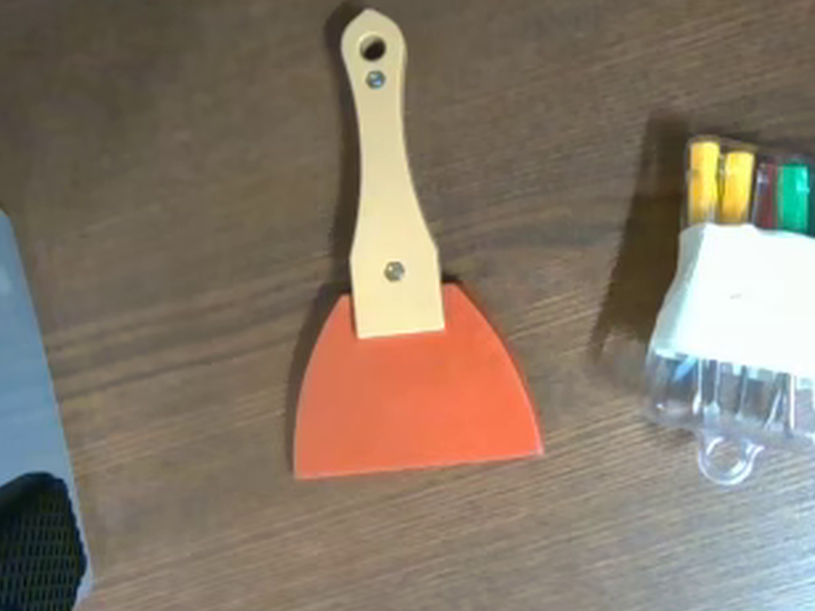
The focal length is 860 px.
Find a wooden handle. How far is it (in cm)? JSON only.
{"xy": [395, 257], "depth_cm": 33.4}
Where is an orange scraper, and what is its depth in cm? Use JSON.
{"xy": [414, 395], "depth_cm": 33.6}
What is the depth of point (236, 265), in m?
0.352
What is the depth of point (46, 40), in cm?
36.5
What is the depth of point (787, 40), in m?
0.356
